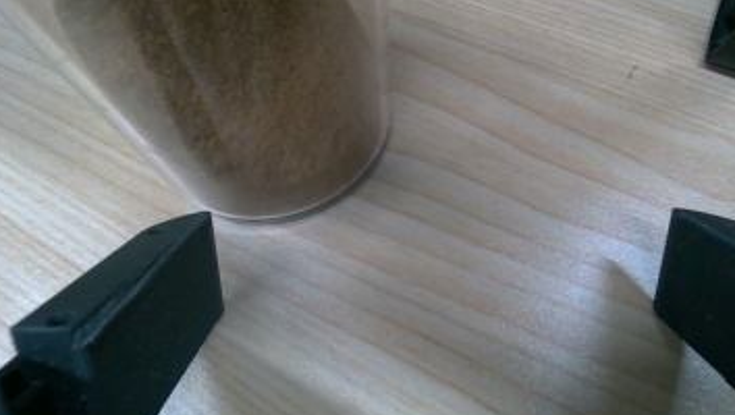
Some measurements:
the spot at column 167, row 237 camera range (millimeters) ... 77
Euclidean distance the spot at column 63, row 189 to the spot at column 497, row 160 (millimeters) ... 122
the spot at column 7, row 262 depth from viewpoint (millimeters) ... 120
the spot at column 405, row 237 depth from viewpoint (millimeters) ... 117
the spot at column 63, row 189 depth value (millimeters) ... 130
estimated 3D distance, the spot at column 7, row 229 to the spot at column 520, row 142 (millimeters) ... 142
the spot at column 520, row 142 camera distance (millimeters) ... 129
